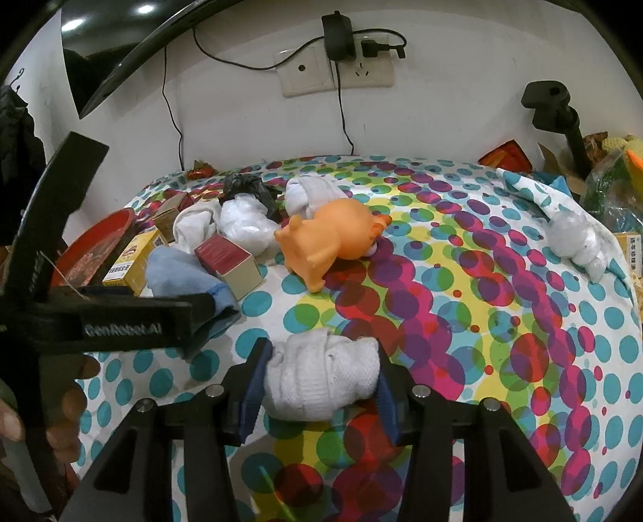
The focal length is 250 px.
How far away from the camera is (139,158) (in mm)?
480

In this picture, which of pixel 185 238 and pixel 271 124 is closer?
pixel 185 238

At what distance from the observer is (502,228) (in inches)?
7.44

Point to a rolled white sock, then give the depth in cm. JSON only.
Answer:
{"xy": [322, 378], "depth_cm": 9.3}

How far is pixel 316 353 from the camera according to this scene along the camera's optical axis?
3.97 inches

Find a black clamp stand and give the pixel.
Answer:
[559, 113]

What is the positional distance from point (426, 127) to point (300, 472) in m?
0.411

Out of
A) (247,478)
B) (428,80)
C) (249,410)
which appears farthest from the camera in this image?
(428,80)

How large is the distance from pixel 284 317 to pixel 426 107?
13.37 inches

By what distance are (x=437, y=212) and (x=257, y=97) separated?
0.337 metres

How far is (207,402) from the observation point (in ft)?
0.218

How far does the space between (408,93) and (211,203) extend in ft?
0.992

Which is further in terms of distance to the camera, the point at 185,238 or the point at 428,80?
the point at 428,80

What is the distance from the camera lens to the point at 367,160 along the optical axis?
0.340 meters

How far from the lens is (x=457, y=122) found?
264 millimetres

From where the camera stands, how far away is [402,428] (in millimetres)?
62

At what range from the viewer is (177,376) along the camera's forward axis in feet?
0.484

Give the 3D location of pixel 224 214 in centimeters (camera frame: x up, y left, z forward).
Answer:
(5.9, 8.7, 21.7)

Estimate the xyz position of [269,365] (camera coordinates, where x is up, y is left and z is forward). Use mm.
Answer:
(-38, 21, 102)
